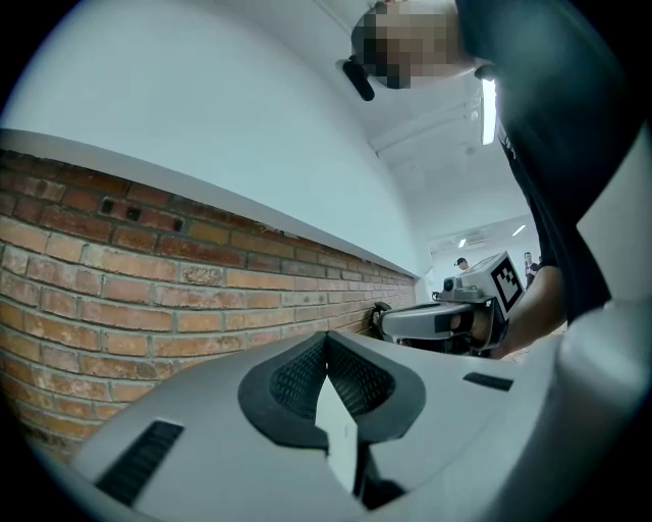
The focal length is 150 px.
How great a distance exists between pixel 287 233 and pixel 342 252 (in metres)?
0.365

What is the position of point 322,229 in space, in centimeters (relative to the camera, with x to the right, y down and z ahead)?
(-0.8, -9.5, 50.4)

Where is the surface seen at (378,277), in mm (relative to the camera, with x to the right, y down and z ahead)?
(427, 155, 1185)

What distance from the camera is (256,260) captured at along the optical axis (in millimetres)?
458

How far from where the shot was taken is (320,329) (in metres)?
0.610

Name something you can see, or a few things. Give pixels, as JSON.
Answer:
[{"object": "brick wall", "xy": [123, 297]}]

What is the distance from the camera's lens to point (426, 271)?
99.13 inches

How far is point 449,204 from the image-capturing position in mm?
2361

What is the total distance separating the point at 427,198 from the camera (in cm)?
260.5

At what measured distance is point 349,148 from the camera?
846mm

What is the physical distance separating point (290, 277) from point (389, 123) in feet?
7.241

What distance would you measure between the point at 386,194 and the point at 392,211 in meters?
0.173

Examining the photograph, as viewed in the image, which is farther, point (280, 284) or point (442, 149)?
point (442, 149)

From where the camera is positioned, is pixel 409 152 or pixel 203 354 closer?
pixel 203 354

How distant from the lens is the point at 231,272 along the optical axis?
0.393 metres

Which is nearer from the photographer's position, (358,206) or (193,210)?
(193,210)

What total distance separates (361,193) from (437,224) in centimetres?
253.6

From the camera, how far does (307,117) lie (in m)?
0.541
